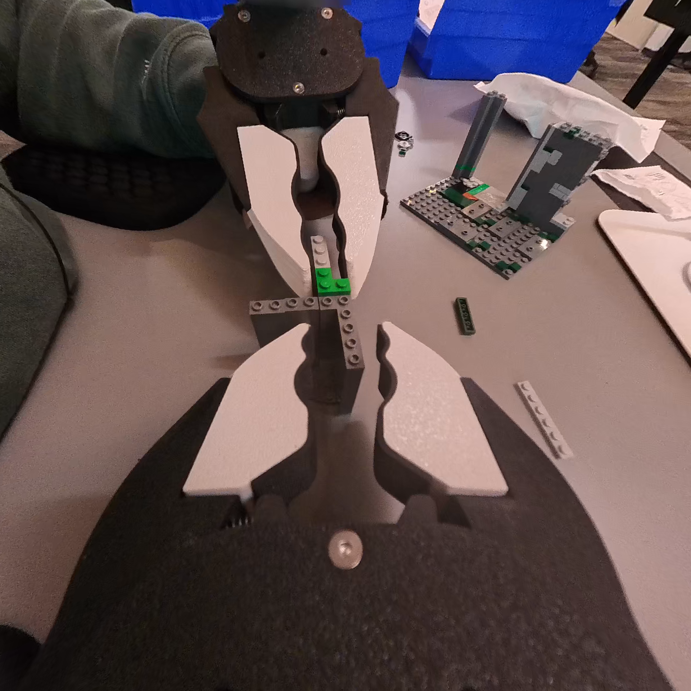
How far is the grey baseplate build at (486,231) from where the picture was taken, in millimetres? 269 millimetres.
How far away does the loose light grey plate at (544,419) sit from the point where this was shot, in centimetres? 17.8 centimetres.
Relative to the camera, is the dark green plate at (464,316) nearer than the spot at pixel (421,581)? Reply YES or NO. NO.
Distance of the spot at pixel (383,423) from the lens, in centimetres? 7.8 centimetres.
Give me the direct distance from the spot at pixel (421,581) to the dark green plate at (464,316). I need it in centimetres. 19.5 centimetres.
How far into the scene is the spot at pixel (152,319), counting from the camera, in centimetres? 19.8 centimetres.
